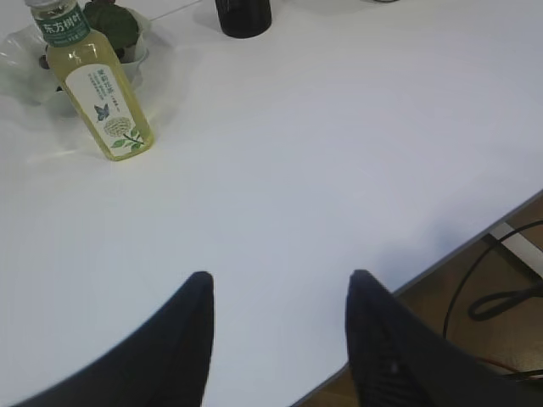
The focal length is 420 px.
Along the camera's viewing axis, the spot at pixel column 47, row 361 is 35.6 centimetres out.
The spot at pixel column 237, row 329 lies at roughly 35.5 centimetres from the camera.
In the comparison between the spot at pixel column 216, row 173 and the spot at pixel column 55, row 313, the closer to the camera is the spot at pixel column 55, row 313.
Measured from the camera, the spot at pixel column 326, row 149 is 47.0 centimetres away.
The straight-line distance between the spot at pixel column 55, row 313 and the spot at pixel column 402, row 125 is 40.6 centimetres.
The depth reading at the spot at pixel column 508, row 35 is 56.0 centimetres.
